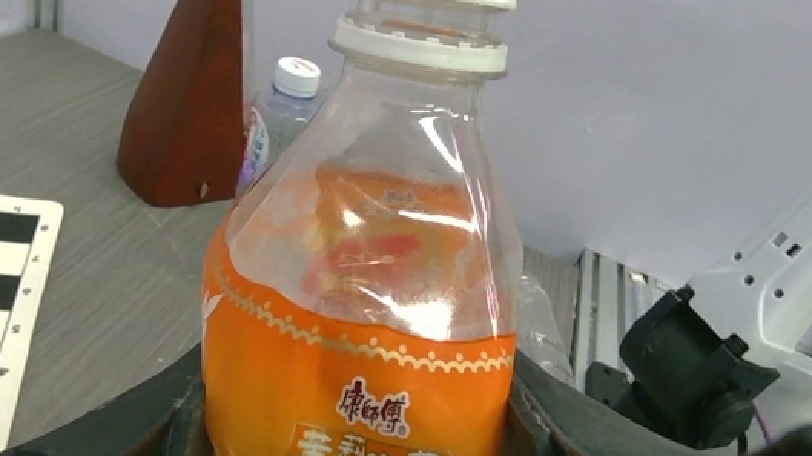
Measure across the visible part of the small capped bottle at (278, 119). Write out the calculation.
True size: about 11.6 cm
Edges: (239, 192), (310, 62)
Apparent size = sqrt((310 - 239)^2 + (192 - 62)^2) = 148 px
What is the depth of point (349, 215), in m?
0.102
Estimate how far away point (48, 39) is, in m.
0.791
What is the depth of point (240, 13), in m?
0.541
